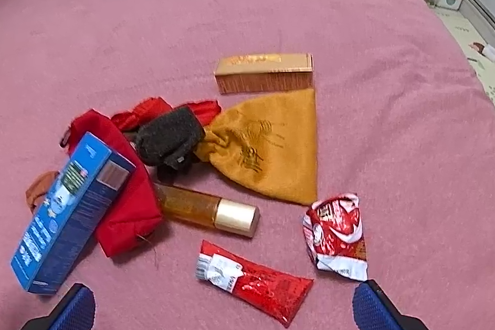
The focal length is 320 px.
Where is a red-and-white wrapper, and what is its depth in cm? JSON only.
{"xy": [332, 224], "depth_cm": 27.3}
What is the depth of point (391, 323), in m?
0.082
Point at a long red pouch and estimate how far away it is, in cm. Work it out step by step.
Pixel: (271, 290)
Opposite edges: (196, 266), (300, 304)
Apparent size = √((300 − 196)² + (304 − 266)²) = 111 px
True size ≈ 9.5 cm
Depth = focal length × true size ÷ apparent size = 320 × 9.5 ÷ 111 = 27.4 cm
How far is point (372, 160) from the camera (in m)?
0.329
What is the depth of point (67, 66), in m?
0.498
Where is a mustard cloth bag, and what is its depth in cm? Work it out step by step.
Pixel: (262, 141)
Opposite edges: (197, 146), (316, 146)
Apparent size = 316 − 197 = 119 px
True size ≈ 12.0 cm
Depth = focal length × true size ÷ apparent size = 320 × 12.0 ÷ 119 = 32.3 cm
